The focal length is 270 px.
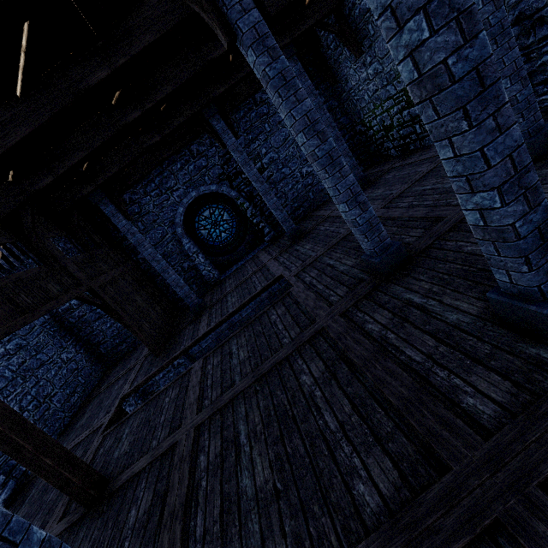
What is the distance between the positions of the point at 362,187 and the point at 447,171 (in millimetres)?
8958

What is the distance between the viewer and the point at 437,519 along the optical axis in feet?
6.08

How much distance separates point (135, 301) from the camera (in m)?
9.76

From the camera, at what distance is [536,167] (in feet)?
14.9

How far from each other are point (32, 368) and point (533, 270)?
525 inches

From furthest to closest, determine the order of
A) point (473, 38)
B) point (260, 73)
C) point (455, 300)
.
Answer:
point (260, 73), point (455, 300), point (473, 38)

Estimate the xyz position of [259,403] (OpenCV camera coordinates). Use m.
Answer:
(-0.22, 1.91, 4.04)

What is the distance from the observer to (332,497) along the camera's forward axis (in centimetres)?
239

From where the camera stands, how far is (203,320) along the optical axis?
9344mm

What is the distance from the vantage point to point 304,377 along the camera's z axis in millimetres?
3887

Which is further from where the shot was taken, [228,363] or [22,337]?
[22,337]

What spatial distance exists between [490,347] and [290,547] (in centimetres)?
250

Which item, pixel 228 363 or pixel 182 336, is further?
pixel 182 336

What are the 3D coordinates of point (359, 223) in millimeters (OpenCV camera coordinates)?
(1364, -802, 4387)

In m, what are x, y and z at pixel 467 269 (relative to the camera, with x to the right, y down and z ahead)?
(2.56, -0.06, 3.63)

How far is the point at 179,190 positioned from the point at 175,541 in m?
11.6

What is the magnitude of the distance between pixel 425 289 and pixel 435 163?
5712mm

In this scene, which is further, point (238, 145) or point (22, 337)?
point (22, 337)

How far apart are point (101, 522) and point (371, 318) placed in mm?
5003

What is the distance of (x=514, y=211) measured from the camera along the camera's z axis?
1981mm

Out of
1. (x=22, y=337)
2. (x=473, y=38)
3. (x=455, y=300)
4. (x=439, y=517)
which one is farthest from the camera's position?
(x=22, y=337)

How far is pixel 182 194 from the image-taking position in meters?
12.0

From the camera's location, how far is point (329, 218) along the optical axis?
10117 mm
